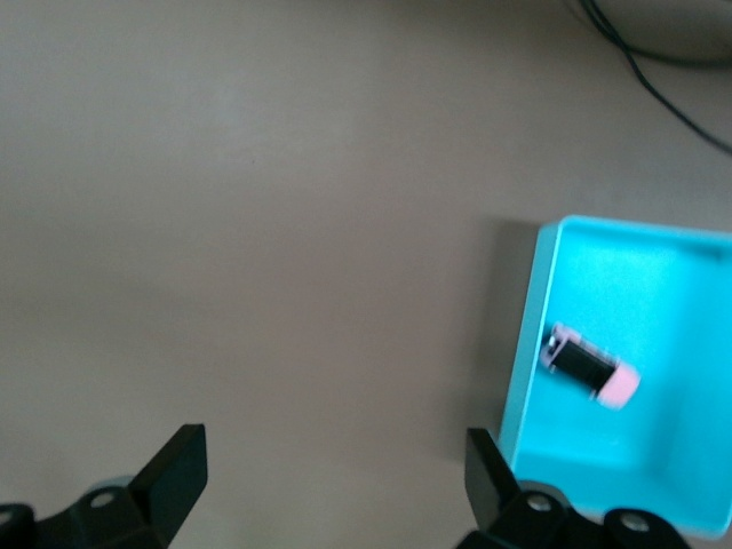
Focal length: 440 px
The depth of the point at (598, 297) is 557 millimeters.
From the viewpoint of this photo, the turquoise bin at (524, 378) is 515 millimeters away.
The pink jeep toy at (589, 366) has a depth from the camera of 532 millimeters.
The point at (114, 150) lies at roughly 585 millimeters from the camera.
From the lens, the point at (318, 79) is about 551 millimeters away.
